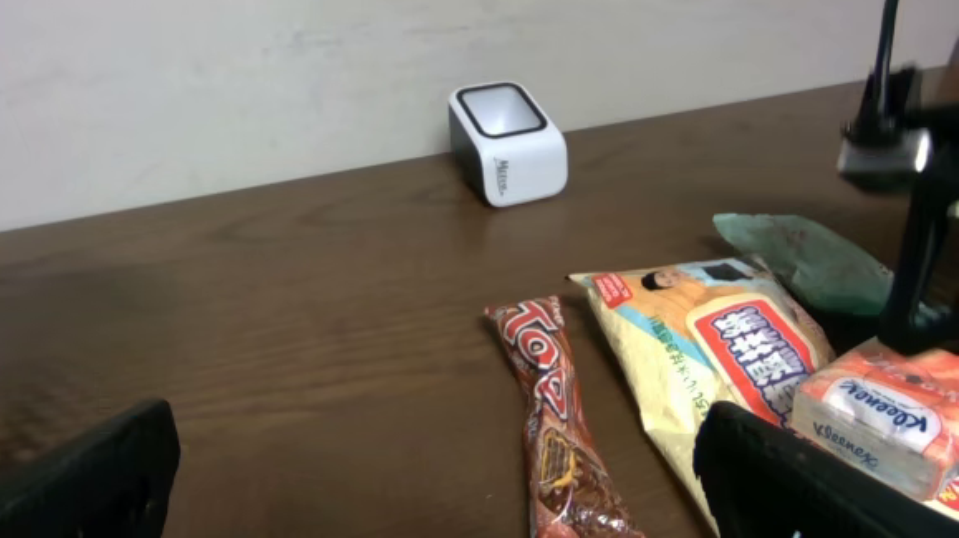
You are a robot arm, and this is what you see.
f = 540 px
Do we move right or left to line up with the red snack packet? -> right
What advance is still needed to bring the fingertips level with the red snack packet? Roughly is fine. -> 89 millimeters
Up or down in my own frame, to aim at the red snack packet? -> down
